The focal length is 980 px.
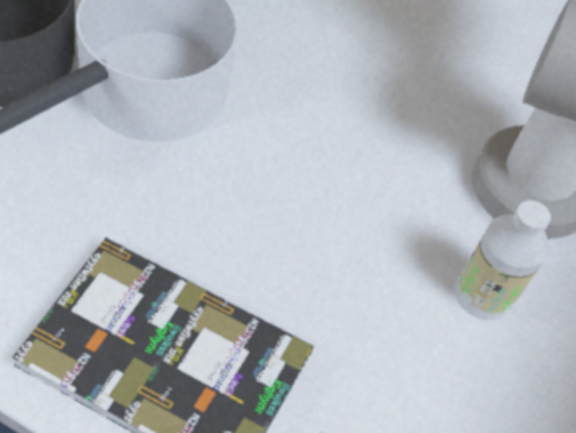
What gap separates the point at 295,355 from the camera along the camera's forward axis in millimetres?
917

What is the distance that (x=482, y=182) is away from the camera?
3.499 ft

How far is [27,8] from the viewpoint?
114.7 centimetres

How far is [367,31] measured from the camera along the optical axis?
1217 millimetres

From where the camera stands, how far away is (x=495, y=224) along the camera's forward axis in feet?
3.060

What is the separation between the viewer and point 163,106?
3.340 ft
